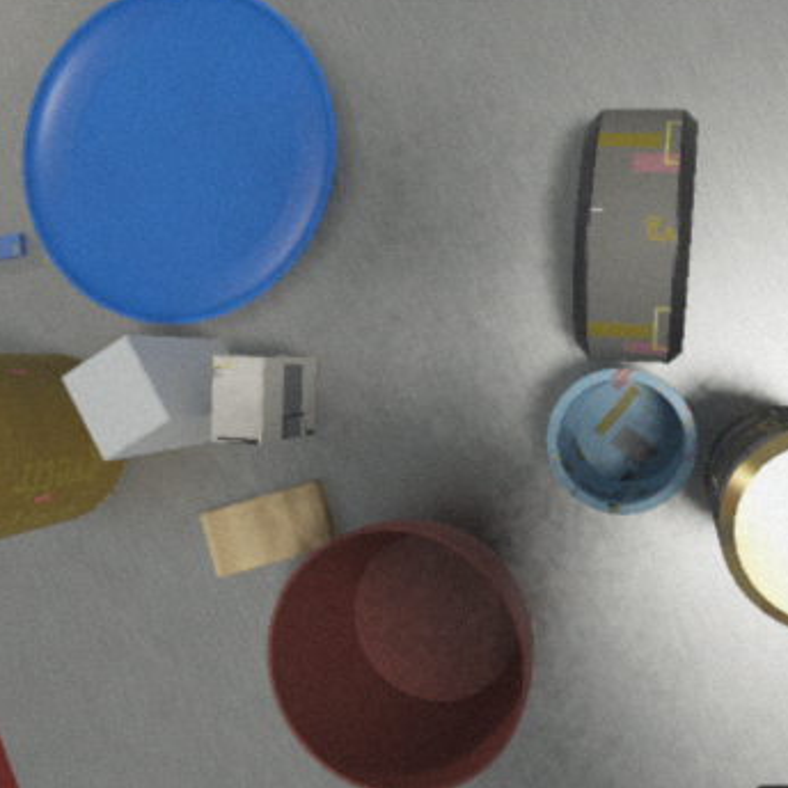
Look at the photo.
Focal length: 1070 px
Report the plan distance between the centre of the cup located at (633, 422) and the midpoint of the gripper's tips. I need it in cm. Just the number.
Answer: 3.0
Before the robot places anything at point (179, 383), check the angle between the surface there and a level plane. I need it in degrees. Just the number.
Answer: 90
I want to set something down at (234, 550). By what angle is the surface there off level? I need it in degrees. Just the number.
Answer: 0
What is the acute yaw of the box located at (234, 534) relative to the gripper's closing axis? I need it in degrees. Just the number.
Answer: 16
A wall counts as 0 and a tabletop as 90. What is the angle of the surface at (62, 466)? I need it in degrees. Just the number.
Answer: 0
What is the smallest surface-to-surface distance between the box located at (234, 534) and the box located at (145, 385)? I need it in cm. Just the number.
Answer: 2.8
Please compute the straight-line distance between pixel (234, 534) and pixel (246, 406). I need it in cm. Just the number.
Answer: 8.0
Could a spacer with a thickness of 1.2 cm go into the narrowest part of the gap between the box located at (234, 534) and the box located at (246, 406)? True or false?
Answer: True
